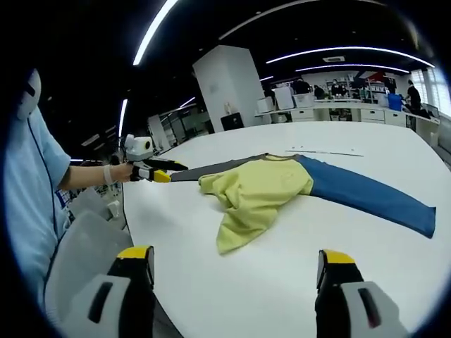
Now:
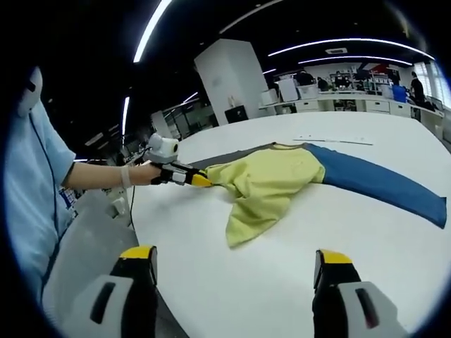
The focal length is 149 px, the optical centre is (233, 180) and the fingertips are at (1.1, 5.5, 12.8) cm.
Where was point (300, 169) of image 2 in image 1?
[290, 181]
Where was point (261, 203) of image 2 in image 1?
[249, 214]
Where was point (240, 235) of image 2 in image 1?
[230, 243]
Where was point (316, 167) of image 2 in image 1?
[304, 179]
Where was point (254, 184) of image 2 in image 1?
[244, 196]
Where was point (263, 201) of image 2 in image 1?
[251, 212]
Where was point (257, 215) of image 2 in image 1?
[246, 225]
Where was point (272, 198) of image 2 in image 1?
[260, 209]
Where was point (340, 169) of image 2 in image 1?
[328, 181]
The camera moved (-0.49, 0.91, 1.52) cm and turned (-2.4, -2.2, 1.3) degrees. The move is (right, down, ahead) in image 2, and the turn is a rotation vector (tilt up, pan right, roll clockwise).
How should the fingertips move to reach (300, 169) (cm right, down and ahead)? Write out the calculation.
In image 1: (290, 181)
Lens distortion: small
With the camera's turn undone = (290, 181) rotated by (2.4, 2.2, -1.3) degrees = (297, 173)
Shift in y = 173 - 169 = 4 px, too small to triangulate
Estimated depth ≈ 29.2 cm
Right of the camera ≈ 14.2 cm
Down from the camera ≈ -2.3 cm
From the fingertips = (right, down, depth) - fingertips = (14.2, -2.3, 29.2) - (1.1, 5.5, 12.8) = (13.1, -7.8, 16.4) cm
Between the fingers? no
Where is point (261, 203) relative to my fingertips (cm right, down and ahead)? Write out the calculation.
In image 1: (249, 214)
Lens distortion: small
With the camera's turn undone = (249, 214) rotated by (2.4, 2.2, -1.3) degrees = (255, 207)
Shift in x = 255 - 261 = -6 px, too small to triangulate
Estimated depth ≈ 20.6 cm
Right of the camera = (x - centre x) × depth / focal length = (261 - 233) × 20.6 / 149 = 3.9 cm
Down from the camera = (y - centre y) × depth / focal length = (203 - 180) × 20.6 / 149 = 3.2 cm
From the fingertips = (right, down, depth) - fingertips = (3.9, 3.2, 20.6) - (1.1, 5.5, 12.8) = (2.8, -2.3, 7.8) cm
Between the fingers? no
